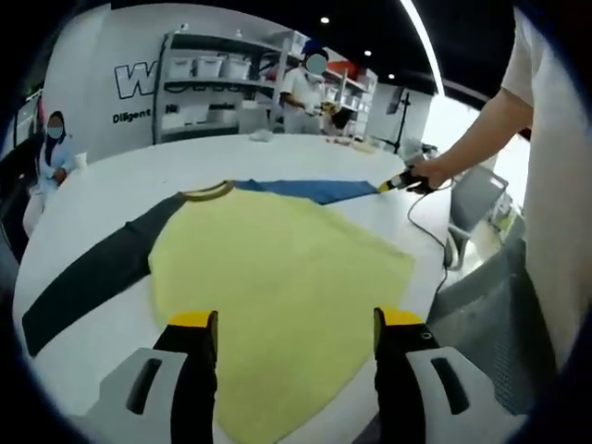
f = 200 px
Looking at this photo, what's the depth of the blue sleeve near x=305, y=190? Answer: Roughly 49.2 centimetres.
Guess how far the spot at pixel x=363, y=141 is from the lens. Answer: Roughly 184.9 centimetres.
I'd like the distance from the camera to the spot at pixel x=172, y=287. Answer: Roughly 18.9 centimetres.
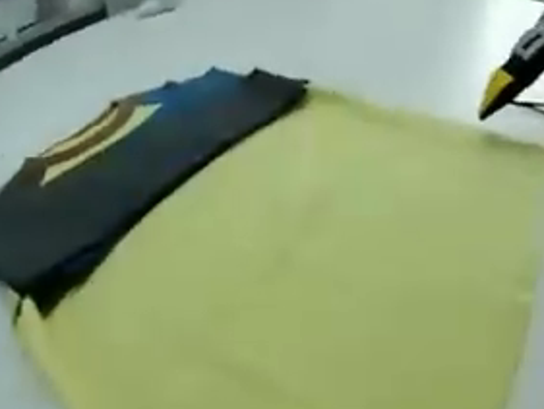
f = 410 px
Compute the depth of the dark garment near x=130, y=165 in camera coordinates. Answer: Roughly 32.4 centimetres.
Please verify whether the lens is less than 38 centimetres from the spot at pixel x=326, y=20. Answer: No.
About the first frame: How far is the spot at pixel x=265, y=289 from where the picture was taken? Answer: Roughly 22.3 centimetres.
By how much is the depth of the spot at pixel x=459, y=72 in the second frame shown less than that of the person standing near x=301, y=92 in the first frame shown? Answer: 99.6 centimetres.
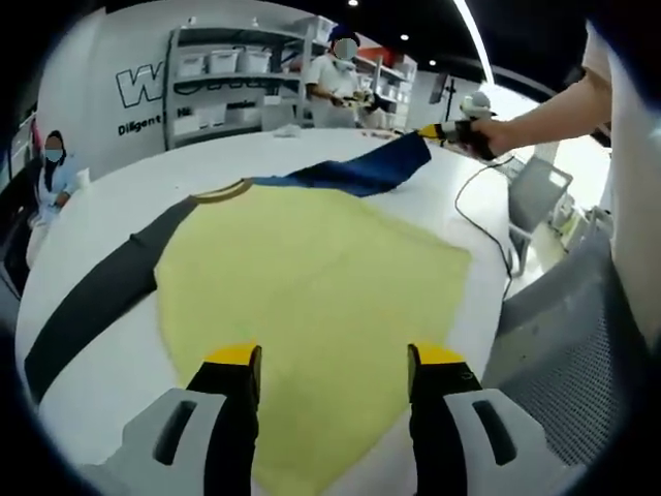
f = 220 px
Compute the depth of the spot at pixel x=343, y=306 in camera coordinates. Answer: Roughly 20.4 centimetres.
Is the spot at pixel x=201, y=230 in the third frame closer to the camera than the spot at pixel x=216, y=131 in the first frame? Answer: Yes.
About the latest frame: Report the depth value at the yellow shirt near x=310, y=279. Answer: Roughly 22.7 centimetres.
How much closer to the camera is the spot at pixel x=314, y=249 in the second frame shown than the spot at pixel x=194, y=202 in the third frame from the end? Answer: 11.6 centimetres.
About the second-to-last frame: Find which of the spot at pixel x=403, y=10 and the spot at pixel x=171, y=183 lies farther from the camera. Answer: The spot at pixel x=403, y=10.
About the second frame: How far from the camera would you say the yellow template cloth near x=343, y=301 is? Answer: Roughly 20.3 centimetres.
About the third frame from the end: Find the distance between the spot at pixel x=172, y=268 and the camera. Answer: Roughly 21.1 centimetres.
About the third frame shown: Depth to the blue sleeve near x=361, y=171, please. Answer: Roughly 45.6 centimetres.
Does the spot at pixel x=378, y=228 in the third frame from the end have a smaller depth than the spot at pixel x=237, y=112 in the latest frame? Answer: Yes.
